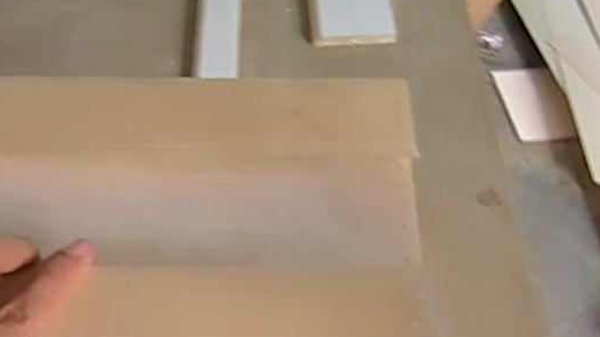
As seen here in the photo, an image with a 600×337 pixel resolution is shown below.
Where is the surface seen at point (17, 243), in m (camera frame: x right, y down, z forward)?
(-0.127, 0.033, 0.307)

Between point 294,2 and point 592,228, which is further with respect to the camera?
point 592,228

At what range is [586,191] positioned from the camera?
169.7 centimetres

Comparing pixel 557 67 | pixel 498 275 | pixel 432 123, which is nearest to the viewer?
pixel 498 275

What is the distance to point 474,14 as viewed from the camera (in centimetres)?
153.8

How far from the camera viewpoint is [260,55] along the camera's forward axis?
89.7cm

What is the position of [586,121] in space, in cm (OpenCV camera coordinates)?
(80.3, -13.3, 177.8)

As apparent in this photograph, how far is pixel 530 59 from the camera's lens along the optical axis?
6.627 feet

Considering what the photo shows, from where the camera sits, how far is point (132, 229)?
1.165 ft

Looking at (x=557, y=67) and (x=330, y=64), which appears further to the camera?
(x=557, y=67)

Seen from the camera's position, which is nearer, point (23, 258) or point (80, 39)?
point (23, 258)

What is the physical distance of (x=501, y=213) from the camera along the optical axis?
74.1 centimetres

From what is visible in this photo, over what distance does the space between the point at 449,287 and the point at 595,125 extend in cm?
127.9

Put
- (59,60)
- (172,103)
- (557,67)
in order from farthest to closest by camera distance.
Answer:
(557,67) > (59,60) > (172,103)

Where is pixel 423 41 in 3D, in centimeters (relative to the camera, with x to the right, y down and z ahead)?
(17.7, -18.2, 91.2)

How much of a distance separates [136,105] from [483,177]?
487 millimetres

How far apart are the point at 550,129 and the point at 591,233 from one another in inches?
12.80

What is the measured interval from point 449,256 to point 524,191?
1.08 meters

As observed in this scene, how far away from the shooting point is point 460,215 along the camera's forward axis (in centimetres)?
73.5

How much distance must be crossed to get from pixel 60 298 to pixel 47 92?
0.476 feet

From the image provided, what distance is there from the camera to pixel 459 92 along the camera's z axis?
2.748ft

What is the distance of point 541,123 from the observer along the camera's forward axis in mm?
1830

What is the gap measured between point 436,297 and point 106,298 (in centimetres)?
44.9
